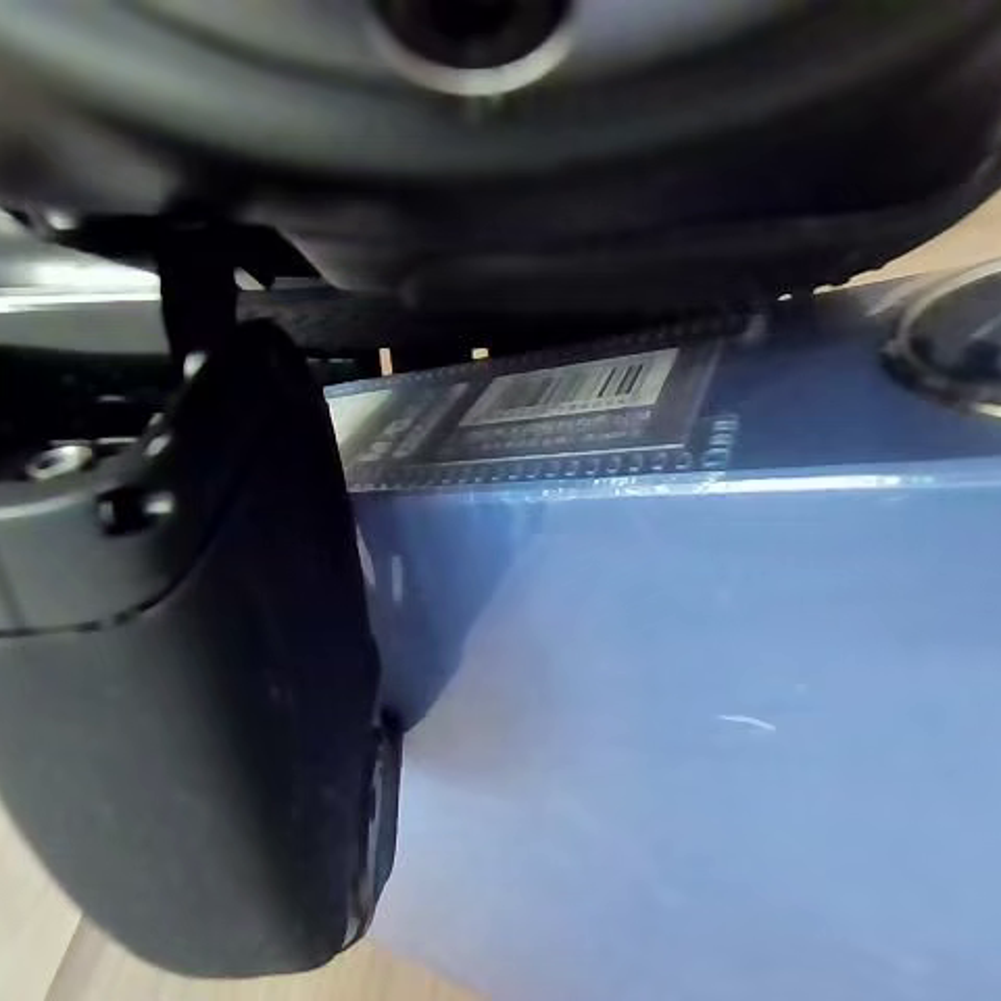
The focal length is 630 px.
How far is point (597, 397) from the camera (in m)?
0.08
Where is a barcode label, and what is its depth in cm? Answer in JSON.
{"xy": [595, 386], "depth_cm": 8.6}
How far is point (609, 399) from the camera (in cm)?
8.2
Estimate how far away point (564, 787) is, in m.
0.10
